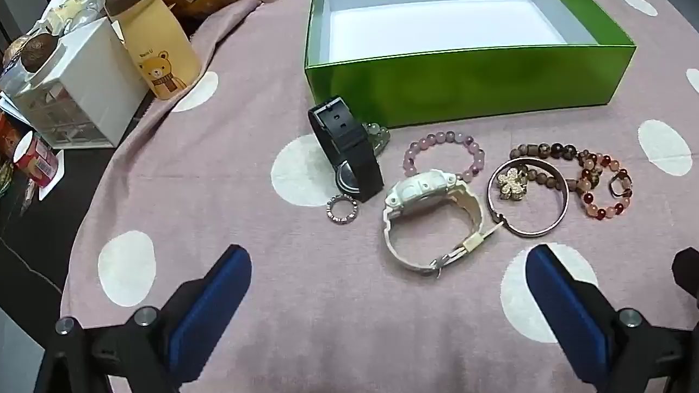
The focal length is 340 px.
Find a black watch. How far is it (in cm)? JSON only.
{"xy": [346, 143], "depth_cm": 20.2}
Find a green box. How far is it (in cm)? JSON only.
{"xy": [415, 38], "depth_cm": 34.5}
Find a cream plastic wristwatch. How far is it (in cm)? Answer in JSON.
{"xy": [421, 192], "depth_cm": 19.4}
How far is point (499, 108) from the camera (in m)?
0.268
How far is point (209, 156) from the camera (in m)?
0.271
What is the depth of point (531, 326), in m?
0.174
